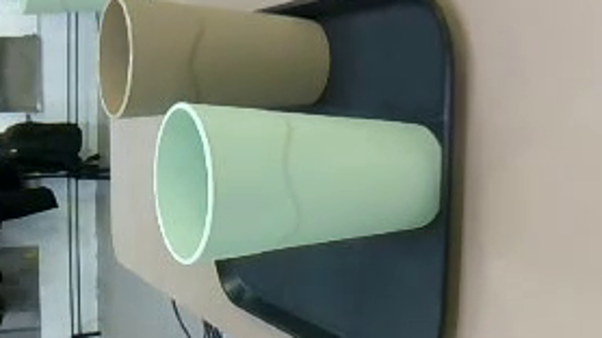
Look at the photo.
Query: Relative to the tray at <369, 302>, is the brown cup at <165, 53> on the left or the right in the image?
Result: Left
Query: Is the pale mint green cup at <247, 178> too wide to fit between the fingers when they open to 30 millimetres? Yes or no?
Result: Yes
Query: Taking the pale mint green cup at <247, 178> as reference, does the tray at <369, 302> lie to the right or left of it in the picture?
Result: Right
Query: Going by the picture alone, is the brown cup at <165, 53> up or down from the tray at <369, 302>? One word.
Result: Up
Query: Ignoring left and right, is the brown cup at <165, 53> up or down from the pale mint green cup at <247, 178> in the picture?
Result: Up
